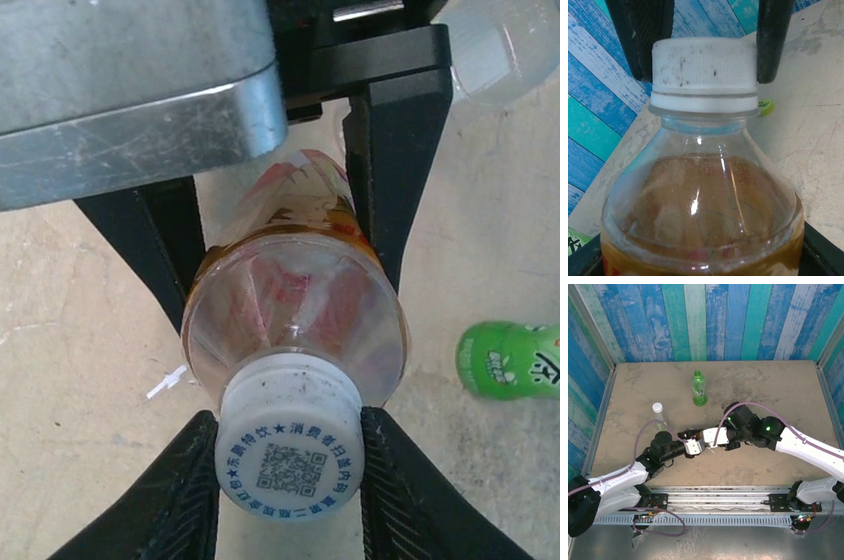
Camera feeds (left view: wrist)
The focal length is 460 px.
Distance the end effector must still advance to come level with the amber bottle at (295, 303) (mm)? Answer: 26mm more.
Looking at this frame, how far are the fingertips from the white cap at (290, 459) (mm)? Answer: Approximately 9mm.
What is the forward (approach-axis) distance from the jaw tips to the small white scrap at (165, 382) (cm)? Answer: 14.9cm.
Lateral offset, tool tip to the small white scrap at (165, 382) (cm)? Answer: For the small white scrap at (165, 382): 7.7cm left.
